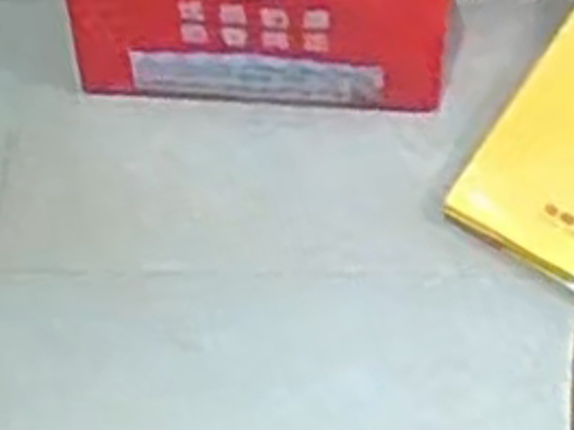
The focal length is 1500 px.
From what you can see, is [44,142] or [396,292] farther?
[44,142]

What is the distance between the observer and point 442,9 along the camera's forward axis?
1525mm

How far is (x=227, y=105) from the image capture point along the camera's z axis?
1548mm

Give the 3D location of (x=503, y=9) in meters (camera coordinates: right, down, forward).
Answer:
(0.228, -0.216, 1.558)

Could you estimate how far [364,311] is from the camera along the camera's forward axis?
1.493 metres

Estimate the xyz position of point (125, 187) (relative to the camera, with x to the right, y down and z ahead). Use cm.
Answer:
(-17.9, -3.0, 167.0)

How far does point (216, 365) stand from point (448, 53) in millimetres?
400

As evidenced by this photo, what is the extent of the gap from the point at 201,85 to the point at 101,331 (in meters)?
0.269

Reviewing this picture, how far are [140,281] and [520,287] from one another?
379mm

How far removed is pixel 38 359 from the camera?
58.63 inches

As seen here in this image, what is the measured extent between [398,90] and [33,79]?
45.4 cm

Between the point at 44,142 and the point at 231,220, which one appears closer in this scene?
the point at 231,220

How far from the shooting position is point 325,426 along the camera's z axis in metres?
1.441

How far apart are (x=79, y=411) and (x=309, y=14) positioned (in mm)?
444

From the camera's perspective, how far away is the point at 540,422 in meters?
1.407

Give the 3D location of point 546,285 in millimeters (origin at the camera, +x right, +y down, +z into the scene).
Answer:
(258, 70, 1477)

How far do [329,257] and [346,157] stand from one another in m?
0.110

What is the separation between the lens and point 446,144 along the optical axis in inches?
61.94

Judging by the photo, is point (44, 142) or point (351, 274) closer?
point (351, 274)

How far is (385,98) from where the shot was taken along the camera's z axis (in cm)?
156.2

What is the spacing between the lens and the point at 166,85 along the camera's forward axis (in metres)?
1.537
